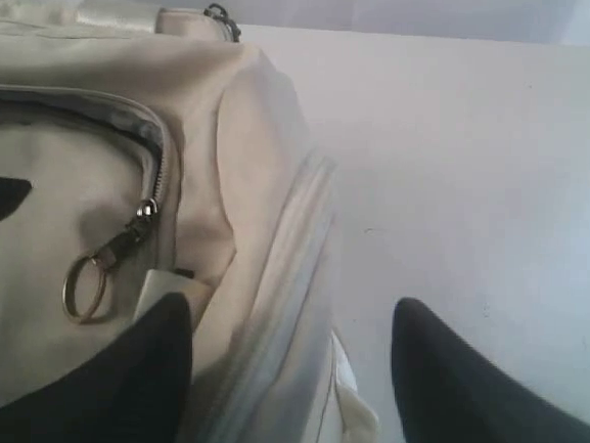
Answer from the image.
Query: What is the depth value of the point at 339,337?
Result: 12.3 in
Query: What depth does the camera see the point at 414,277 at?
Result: 13.4 in
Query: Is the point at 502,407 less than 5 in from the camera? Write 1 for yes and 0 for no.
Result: 1
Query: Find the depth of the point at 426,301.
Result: 13.0 in
